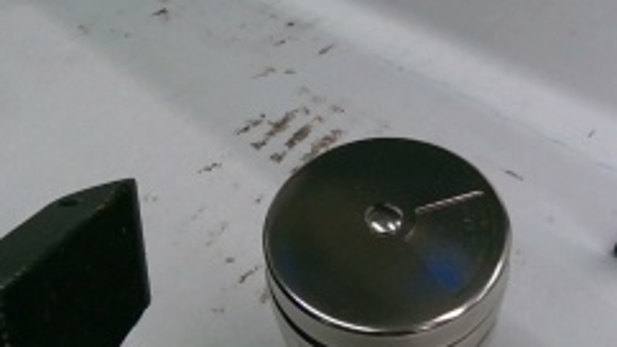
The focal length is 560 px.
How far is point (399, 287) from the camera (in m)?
0.080
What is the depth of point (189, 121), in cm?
23.6
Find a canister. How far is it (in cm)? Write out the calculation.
Position in the image: (388, 292)
Endpoints: (274, 304), (500, 304)
Apparent size = 500 - 274 = 226 px
True size ≈ 3.5 cm
Distance from the camera = focal length · true size / apparent size = 560 · 3.5 / 226 = 8.7 cm
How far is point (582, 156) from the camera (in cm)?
20.6
